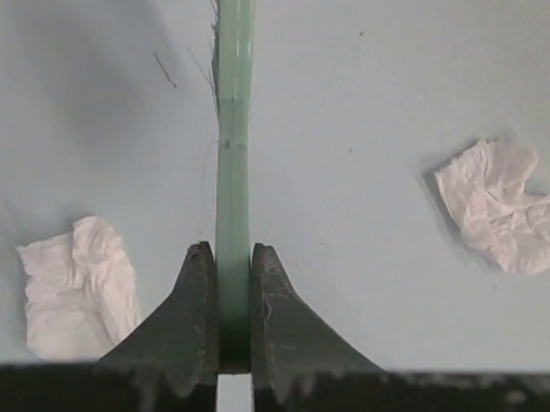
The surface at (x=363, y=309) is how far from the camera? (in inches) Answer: 14.5 in.
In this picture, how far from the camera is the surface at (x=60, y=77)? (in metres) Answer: 0.349 m.
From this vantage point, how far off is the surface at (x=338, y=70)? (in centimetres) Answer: 35.4 cm.
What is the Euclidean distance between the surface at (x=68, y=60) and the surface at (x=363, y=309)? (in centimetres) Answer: 24.0 cm.
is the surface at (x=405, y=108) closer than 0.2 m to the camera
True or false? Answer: False.
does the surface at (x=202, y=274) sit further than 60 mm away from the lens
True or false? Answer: True.
